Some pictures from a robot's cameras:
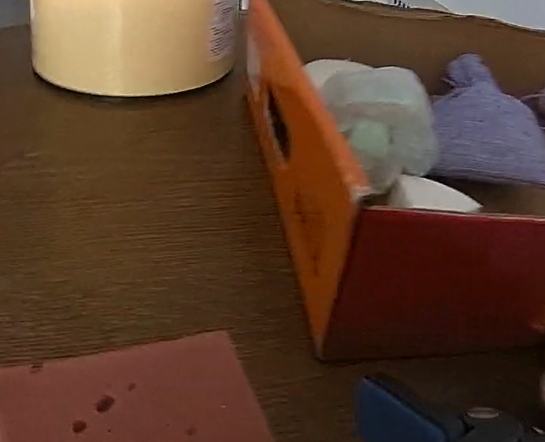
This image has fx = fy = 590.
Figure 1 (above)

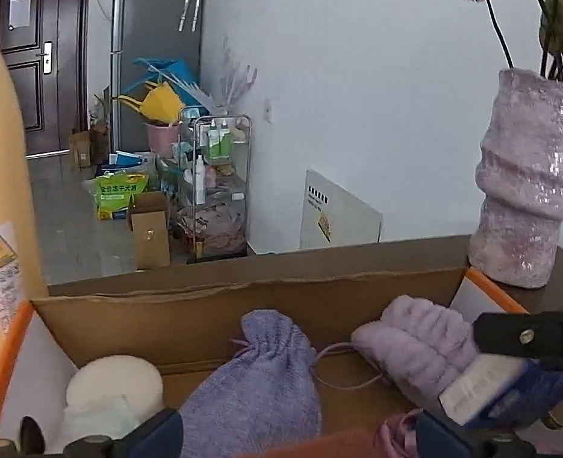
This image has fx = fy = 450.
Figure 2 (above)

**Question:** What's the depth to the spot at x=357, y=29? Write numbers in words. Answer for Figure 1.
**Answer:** Three hundred seventy-five millimetres.

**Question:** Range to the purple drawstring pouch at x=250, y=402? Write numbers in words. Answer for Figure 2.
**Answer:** Two hundred thirty-one millimetres.

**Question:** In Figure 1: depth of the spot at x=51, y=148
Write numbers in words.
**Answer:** Two hundred ninety-six millimetres.

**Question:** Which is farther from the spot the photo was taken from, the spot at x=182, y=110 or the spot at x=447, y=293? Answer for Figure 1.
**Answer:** The spot at x=182, y=110.

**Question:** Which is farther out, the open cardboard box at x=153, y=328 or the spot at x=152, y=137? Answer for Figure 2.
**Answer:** The spot at x=152, y=137.

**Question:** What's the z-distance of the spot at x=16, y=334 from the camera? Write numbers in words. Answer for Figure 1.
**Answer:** One hundred ninety-seven millimetres.

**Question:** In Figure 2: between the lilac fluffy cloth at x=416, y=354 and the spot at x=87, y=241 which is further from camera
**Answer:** The spot at x=87, y=241.

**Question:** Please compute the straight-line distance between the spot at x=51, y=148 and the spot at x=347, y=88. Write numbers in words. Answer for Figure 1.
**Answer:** One hundred fifty-seven millimetres.

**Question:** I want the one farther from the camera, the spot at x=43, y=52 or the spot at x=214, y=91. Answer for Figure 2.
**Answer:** The spot at x=43, y=52.

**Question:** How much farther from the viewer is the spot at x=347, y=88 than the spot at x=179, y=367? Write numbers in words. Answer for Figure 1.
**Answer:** One hundred sixteen millimetres.

